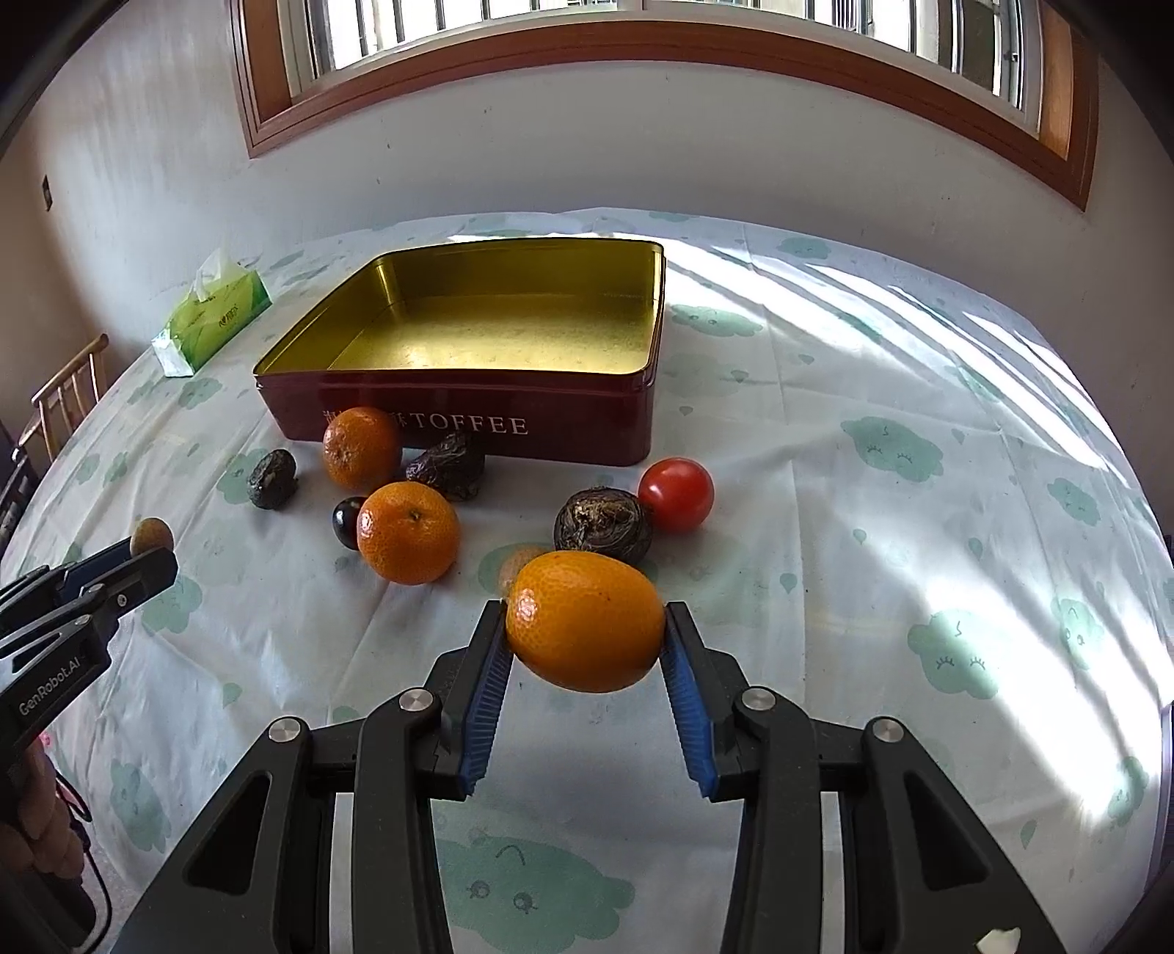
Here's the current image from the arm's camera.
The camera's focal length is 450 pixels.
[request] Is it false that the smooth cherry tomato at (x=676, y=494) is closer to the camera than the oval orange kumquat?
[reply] yes
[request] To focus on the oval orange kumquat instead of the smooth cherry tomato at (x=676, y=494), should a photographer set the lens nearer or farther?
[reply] nearer
